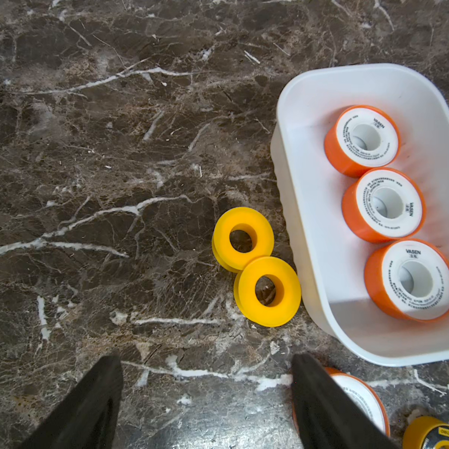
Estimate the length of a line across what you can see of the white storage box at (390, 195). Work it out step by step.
Real size ≈ 24.4 cm
Endpoints: (361, 65), (428, 361)
Apparent size = √((428 − 361)² + (361 − 65)²) = 303 px
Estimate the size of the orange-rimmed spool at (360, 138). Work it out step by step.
Real size ≈ 7.8 cm
Endpoints: (326, 153), (395, 124)
Apparent size = √((395 − 326)² + (153 − 124)²) = 75 px
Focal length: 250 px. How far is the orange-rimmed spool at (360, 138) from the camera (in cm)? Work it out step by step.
Depth = focal length × real size / apparent size = 250 × 7.8 / 75 = 26.0 cm
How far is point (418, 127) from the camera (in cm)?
25.6
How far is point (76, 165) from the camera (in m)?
0.280
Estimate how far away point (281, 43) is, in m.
0.334
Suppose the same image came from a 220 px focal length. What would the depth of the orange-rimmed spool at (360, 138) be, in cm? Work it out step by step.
Depth = focal length × real size / apparent size = 220 × 7.8 / 75 = 22.9 cm
